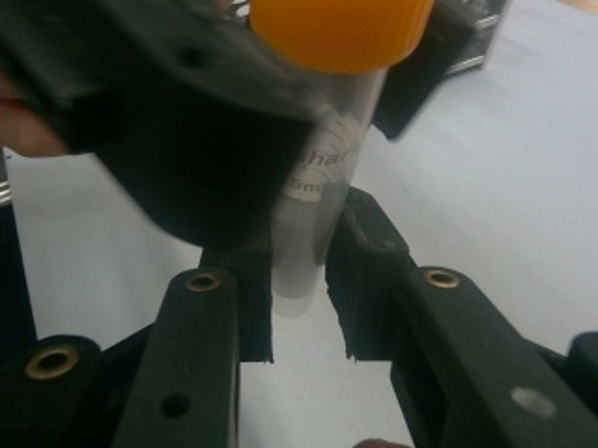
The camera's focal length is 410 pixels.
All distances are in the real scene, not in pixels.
Distance between point 350,415 and point 376,232 please
0.114 metres

what is distance of point 109,357 to the camera
0.063 metres

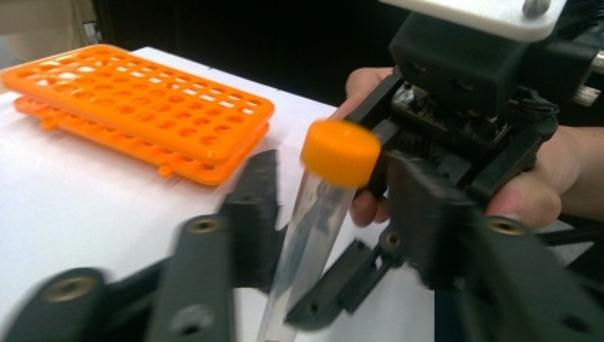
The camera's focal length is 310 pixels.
Distance between point 248,184 and point 284,258 please
0.032 metres

what is distance of point 284,258 to the camera
0.103 metres

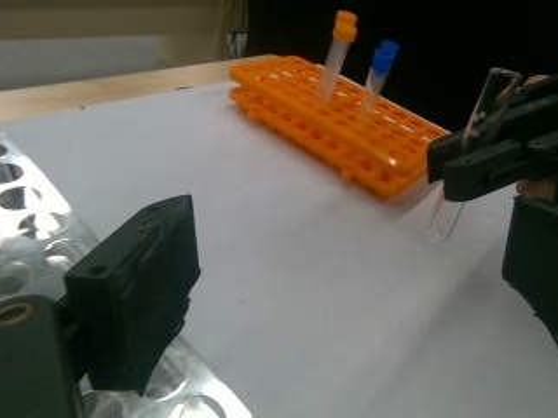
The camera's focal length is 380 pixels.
Distance between point 455,363 and point 138,49 please
2.456 metres

what is distance of point 27,37 to the camera
1.363 metres

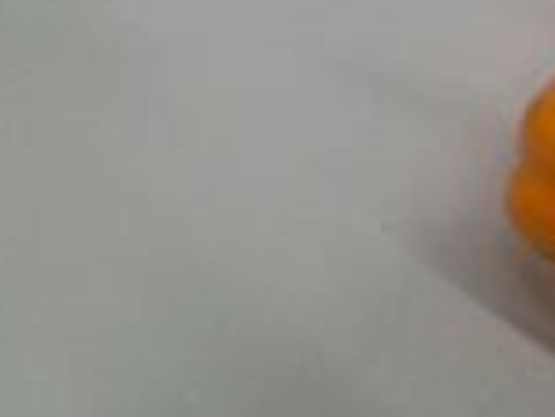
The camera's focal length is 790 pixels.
Distance between point 477,157 and point 244,299 please
0.082 metres

what is distance of point 244,299 to the camera
0.214 metres

